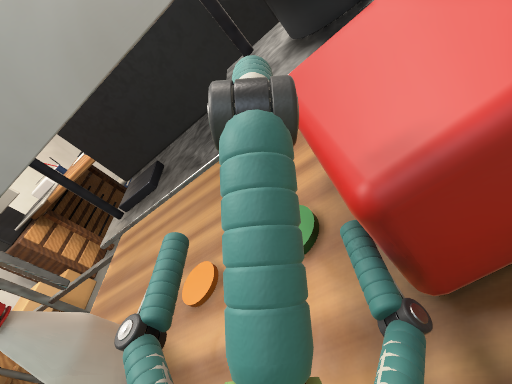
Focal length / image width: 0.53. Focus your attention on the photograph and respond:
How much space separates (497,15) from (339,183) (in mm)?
85

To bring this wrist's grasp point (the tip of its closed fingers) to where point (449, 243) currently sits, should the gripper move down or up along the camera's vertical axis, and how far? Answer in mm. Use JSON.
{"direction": "down", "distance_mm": 18}

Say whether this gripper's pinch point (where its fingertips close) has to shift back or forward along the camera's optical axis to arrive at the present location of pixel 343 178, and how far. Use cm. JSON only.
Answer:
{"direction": "back", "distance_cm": 2.3}

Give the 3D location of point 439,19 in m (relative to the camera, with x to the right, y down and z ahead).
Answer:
(0.084, -0.079, 0.127)

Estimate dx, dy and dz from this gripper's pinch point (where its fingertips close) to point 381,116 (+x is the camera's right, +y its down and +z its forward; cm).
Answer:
(4.8, -3.3, -1.9)

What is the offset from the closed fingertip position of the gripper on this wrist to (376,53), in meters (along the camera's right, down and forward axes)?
(0.060, -0.074, 0.012)

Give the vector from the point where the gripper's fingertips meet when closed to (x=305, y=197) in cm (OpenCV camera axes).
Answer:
(4.2, 0.3, 12.0)

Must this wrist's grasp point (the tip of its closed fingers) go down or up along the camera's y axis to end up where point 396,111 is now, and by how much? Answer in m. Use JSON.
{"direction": "up", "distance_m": 0.034}

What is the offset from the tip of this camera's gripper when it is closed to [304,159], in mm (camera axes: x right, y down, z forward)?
(48, -36, 157)

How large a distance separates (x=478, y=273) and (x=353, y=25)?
0.532 feet

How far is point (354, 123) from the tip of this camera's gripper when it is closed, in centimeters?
5.3

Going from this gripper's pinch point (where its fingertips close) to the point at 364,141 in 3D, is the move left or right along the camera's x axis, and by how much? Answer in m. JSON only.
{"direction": "right", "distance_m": 0.040}

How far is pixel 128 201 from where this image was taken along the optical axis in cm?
123.2

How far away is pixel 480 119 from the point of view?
0.280 feet

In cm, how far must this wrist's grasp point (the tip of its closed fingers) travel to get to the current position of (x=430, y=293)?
9.3

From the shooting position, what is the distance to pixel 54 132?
0.719 metres

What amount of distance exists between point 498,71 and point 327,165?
64 mm

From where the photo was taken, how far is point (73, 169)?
248.0cm

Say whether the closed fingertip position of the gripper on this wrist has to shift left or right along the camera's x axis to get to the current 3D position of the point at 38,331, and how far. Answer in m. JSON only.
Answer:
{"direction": "left", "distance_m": 0.156}

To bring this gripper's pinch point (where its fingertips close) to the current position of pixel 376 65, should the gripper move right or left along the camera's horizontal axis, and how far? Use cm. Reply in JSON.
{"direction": "right", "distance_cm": 5.7}
